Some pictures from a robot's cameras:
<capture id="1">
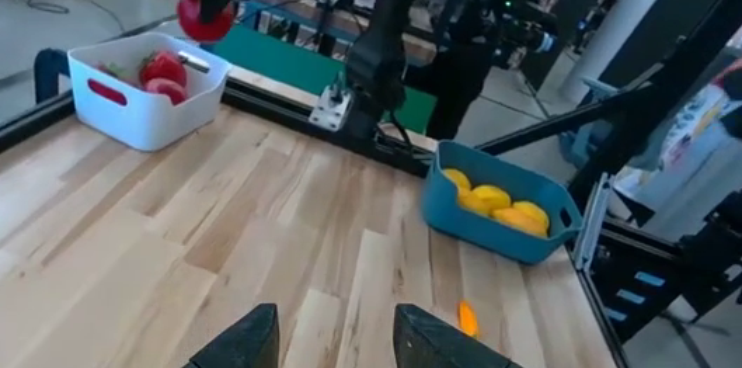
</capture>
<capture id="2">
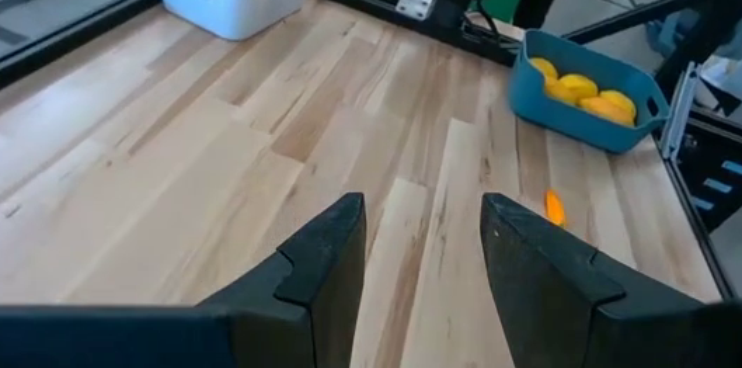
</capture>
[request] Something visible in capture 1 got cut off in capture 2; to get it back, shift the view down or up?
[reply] Up.
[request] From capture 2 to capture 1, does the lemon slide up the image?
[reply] No.
